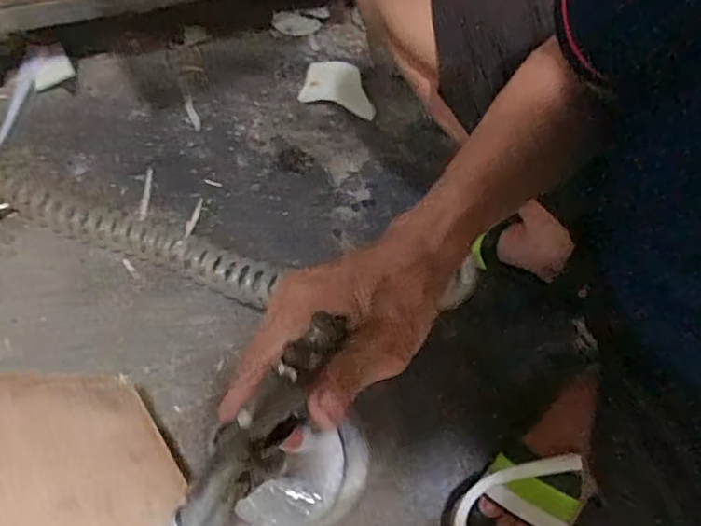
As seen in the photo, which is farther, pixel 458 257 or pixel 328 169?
pixel 328 169

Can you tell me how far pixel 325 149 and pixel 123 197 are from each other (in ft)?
1.022

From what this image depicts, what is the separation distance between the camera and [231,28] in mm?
968

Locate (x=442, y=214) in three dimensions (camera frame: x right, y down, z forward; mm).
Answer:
(51, -27, 318)

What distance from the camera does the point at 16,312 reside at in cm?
79.6

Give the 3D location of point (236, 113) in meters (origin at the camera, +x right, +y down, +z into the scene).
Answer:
(-0.186, -0.243, 0.935)

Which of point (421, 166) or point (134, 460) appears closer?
point (134, 460)

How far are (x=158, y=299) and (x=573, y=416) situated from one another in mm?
553

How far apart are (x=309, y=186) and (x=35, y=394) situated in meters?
0.486

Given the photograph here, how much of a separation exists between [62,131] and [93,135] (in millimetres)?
49

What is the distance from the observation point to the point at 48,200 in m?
0.845

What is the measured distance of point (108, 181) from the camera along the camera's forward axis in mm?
870

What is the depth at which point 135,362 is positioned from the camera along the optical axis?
76.4cm

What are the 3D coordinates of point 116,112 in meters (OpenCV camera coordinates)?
(-0.382, -0.246, 0.940)

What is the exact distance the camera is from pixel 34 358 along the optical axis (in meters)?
0.762

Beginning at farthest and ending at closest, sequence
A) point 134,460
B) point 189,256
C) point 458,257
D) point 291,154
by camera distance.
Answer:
point 291,154 > point 189,256 > point 134,460 > point 458,257

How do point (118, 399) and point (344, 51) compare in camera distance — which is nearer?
point (118, 399)

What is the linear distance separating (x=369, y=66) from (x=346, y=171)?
192 mm

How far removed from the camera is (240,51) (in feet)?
3.190

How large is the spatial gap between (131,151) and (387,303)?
0.736 metres

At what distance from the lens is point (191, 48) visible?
3.213 ft

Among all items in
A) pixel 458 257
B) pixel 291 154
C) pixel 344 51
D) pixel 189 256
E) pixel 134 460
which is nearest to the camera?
pixel 458 257

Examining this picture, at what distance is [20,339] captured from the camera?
77.7 centimetres
